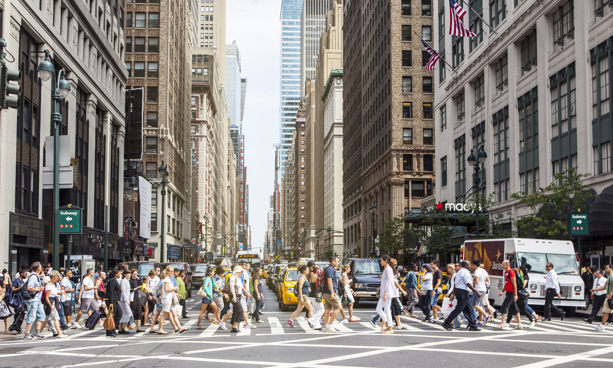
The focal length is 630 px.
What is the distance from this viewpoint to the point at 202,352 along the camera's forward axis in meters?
12.9

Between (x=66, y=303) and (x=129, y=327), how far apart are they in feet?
7.60

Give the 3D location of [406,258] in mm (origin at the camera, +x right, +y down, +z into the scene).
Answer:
(10716, 8053, 67812)

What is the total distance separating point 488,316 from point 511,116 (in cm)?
2613

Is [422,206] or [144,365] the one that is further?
[422,206]

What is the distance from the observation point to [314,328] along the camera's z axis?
17672mm

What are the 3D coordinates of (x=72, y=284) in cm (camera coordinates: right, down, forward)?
(-722, 311, 1948)

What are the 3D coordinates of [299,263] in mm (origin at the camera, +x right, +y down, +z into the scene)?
(-217, 2616, 20766)

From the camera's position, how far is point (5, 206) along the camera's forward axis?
2736cm

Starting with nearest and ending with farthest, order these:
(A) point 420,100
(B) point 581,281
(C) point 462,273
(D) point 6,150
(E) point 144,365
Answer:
(E) point 144,365, (C) point 462,273, (B) point 581,281, (D) point 6,150, (A) point 420,100

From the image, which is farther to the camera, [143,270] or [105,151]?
[105,151]

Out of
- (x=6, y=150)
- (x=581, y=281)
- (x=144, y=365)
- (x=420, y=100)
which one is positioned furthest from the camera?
(x=420, y=100)

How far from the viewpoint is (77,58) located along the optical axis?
1543 inches

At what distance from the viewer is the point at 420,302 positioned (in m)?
20.5

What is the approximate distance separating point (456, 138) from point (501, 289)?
32536 millimetres

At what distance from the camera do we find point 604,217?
2788cm

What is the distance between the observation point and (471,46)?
50312 millimetres

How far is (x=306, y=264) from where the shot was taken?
20.9 metres

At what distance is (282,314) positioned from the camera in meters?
24.2

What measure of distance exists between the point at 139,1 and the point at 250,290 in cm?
6435

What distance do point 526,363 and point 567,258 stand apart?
12632 mm

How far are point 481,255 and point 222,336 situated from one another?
13082 millimetres

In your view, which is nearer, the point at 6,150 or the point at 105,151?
the point at 6,150
